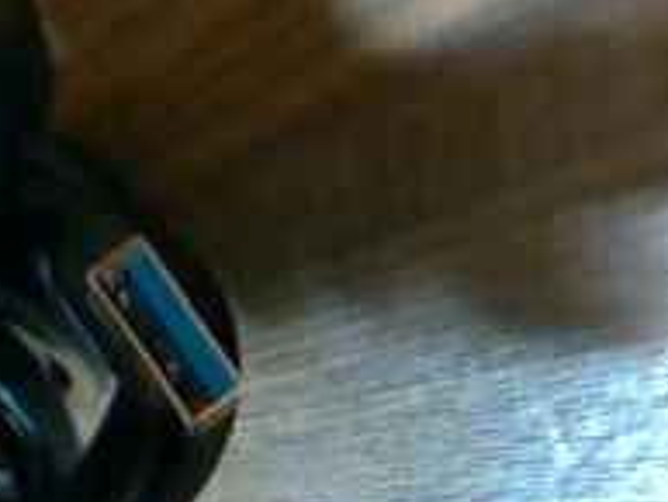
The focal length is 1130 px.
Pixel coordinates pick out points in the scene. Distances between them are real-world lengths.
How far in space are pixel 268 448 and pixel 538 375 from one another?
0.143 ft

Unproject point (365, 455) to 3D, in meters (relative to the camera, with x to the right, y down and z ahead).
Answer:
(0.003, 0.023, 0.131)

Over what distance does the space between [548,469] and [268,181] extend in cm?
3.8

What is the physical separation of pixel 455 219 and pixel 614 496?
3.1 cm

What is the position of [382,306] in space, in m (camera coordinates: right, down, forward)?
(0.004, 0.005, 0.115)

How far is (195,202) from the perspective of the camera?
121 millimetres

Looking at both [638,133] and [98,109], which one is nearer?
[638,133]

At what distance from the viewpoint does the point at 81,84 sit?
0.393 ft

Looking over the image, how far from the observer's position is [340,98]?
4.01 inches

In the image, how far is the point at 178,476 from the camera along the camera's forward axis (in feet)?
0.317

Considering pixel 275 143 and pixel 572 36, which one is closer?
pixel 572 36

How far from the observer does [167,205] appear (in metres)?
0.124

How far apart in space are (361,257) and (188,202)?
0.021 metres

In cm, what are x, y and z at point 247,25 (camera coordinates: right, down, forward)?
(-0.8, -2.0, 10.2)

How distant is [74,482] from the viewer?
0.302ft

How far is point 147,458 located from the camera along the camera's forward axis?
95 mm

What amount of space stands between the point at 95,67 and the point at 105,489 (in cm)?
4.7

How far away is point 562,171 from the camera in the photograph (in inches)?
3.71

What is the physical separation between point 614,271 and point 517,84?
0.017 metres

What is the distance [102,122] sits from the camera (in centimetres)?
12.1
